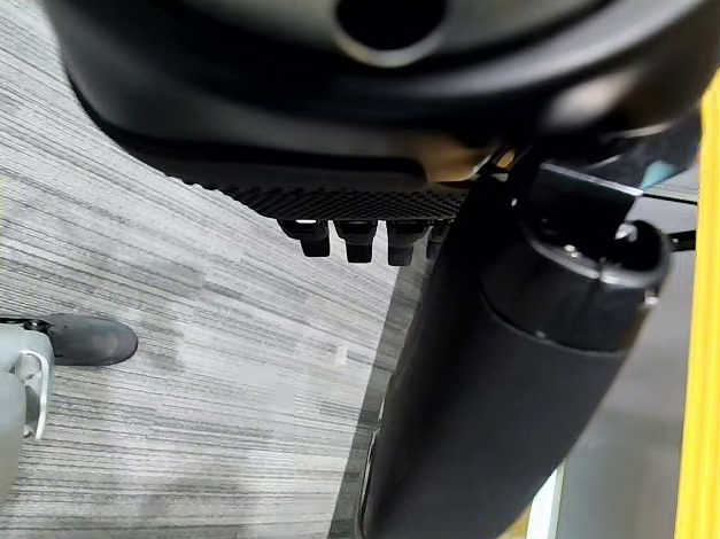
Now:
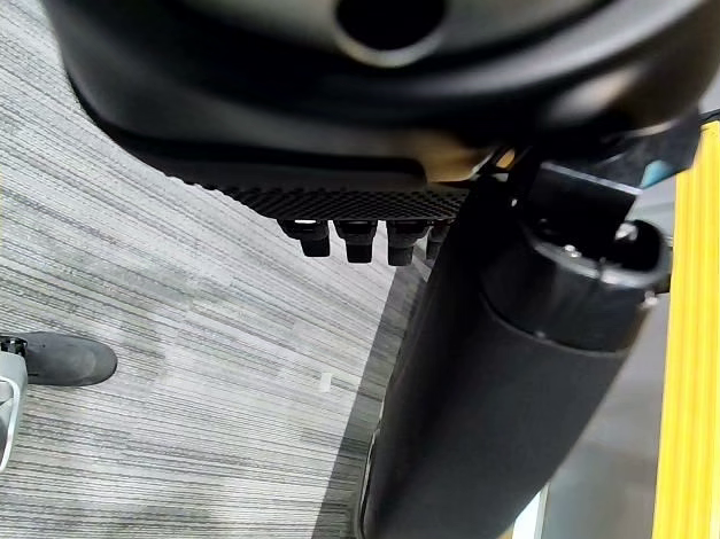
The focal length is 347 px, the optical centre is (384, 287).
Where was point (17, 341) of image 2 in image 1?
[39, 323]
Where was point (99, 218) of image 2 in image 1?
[107, 198]
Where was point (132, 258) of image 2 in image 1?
[143, 237]
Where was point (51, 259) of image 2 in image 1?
[64, 241]
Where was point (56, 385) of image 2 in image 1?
[81, 366]
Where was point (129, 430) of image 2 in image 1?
[154, 407]
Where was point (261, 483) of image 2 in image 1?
[284, 455]
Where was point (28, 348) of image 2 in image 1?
[50, 329]
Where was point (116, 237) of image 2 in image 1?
[125, 217]
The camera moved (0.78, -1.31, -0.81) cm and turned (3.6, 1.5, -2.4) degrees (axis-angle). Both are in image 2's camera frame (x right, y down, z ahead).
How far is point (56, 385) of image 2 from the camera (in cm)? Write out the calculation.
In image 1: (81, 366)
Lens distortion: small
Corrected for the turn = (81, 366) rotated by (-3.6, -1.5, 2.4) degrees = (56, 378)
Parallax in y = 378 − 385 = -7 px, too small to triangulate
Estimated depth ≈ 44.7 cm
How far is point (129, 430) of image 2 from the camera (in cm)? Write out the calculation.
In image 1: (154, 407)
Lens distortion: small
Corrected for the turn = (154, 407) rotated by (-3.6, -1.5, 2.4) degrees = (129, 424)
Parallax in y = 424 − 430 = -6 px, too small to triangulate
Estimated depth ≈ 50.3 cm
